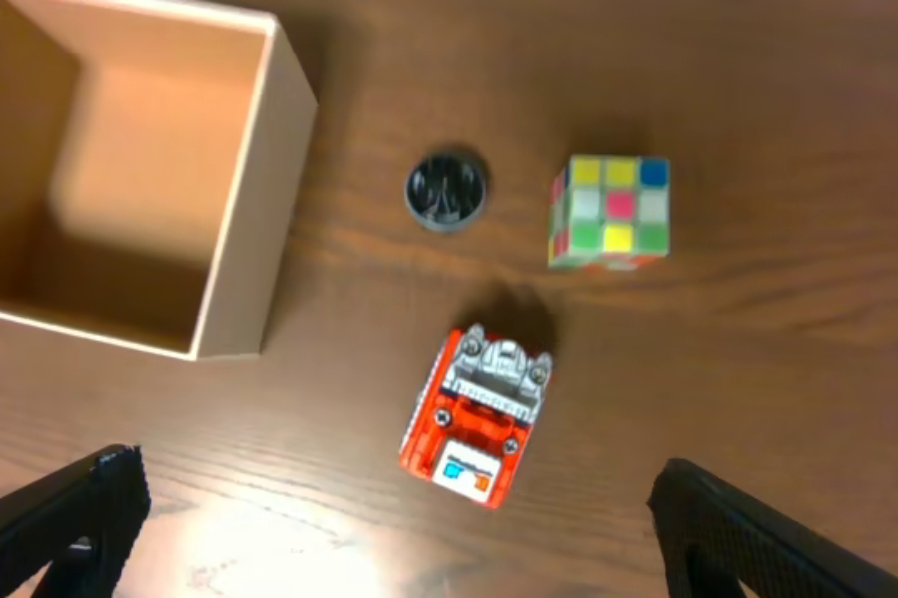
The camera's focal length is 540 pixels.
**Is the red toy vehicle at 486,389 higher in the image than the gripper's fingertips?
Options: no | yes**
yes

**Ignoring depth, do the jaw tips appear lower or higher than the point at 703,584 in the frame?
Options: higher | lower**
higher

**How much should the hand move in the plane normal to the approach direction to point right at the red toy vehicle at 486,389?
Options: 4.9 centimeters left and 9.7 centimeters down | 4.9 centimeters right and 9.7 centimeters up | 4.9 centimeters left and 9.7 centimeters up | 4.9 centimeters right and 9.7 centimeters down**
4.9 centimeters right and 9.7 centimeters down

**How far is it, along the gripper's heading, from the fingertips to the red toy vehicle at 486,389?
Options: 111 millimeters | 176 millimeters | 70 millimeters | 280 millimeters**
176 millimeters

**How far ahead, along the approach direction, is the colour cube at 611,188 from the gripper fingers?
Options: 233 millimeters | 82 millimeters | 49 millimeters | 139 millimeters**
233 millimeters

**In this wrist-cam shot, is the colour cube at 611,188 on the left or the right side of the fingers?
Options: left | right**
right

